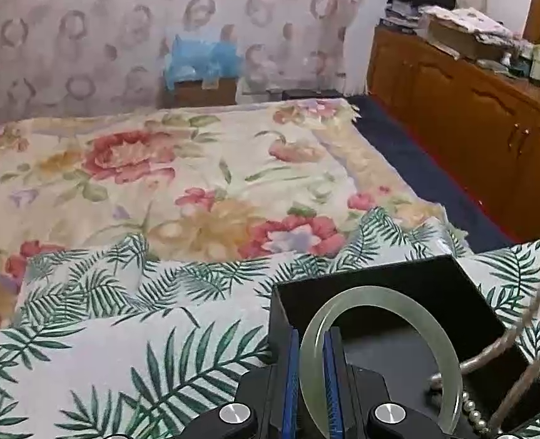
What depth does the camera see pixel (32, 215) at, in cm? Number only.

76.5

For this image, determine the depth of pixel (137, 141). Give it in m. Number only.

1.067

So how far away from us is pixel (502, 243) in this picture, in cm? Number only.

79.6

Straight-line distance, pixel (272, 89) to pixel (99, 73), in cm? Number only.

93.0

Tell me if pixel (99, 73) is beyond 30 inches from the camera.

Yes.

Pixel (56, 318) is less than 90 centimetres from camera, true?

Yes.

